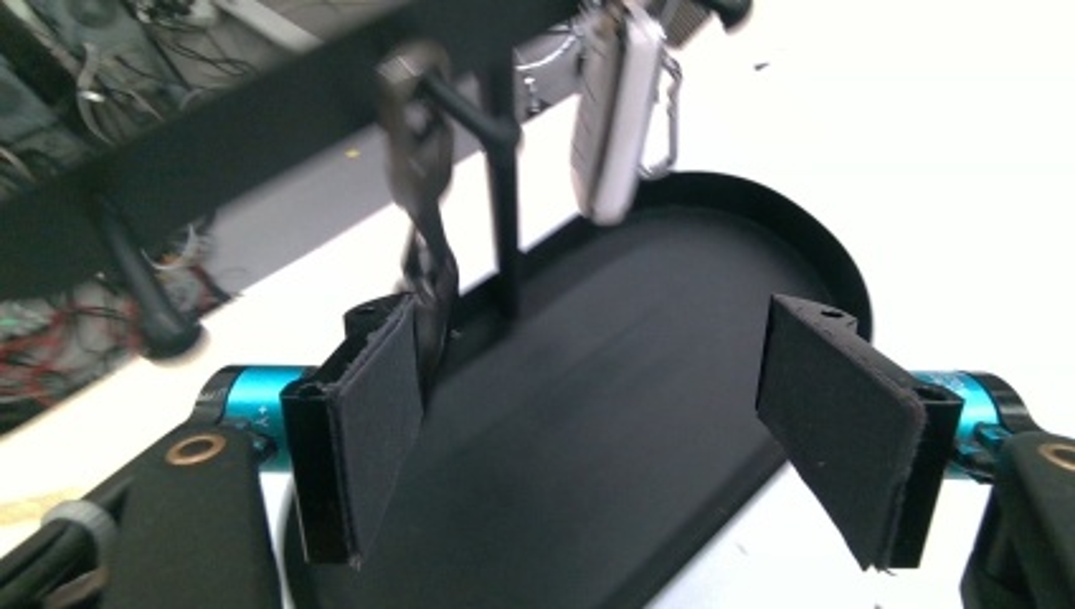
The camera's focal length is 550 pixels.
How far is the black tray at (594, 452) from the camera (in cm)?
26.0
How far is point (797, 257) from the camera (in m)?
0.305
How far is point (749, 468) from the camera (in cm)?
25.2
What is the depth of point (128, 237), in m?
0.095
